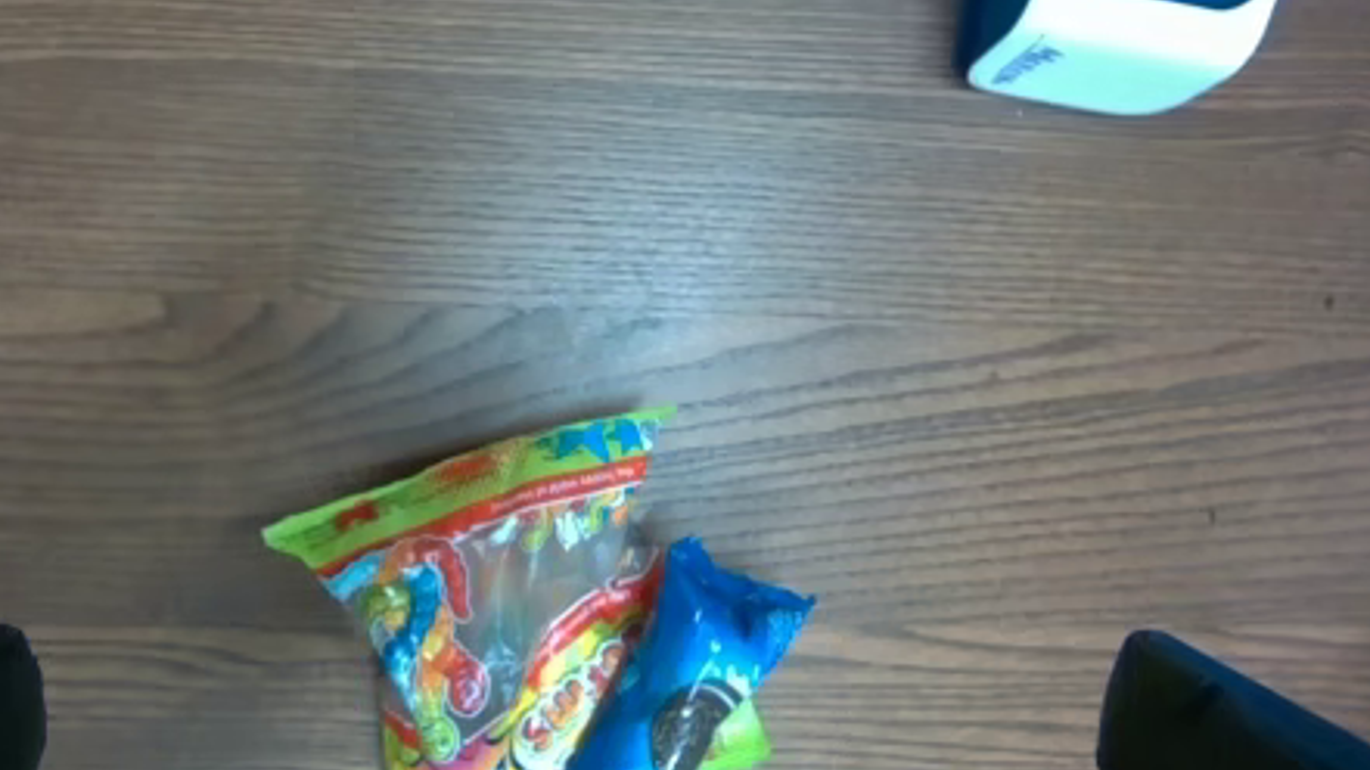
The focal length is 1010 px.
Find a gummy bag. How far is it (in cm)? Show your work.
Location: (486, 563)
Edge pixels: (461, 459), (568, 757)
Apparent span = sqrt((568 - 461)^2 + (757 - 459)^2) = 317 px
Physical span ≈ 11.1 cm
Distance from the camera = focal length * physical span / apparent span = 1010 * 11.1 / 317 = 35.4 cm
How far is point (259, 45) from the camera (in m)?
0.382
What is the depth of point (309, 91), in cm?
38.3
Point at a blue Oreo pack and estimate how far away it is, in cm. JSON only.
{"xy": [728, 619], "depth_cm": 34.2}
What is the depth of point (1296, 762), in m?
0.066
